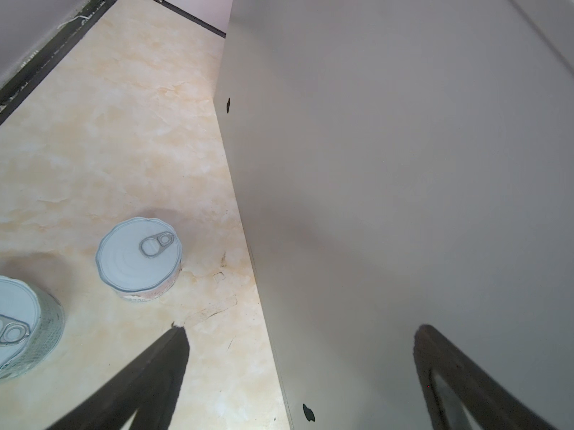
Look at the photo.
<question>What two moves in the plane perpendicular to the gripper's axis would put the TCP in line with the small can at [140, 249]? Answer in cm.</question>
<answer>Left 15.8 cm and down 6.1 cm.</answer>
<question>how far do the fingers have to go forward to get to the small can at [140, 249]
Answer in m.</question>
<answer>0.139 m.</answer>
